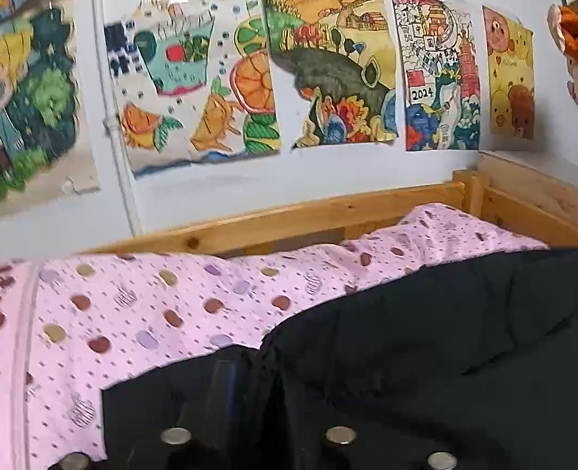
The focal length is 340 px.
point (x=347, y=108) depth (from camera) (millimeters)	602
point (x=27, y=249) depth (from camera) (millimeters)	468
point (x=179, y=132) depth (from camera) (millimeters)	512
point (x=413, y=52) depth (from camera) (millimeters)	599
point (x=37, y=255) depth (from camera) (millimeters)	478
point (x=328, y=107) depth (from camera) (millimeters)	589
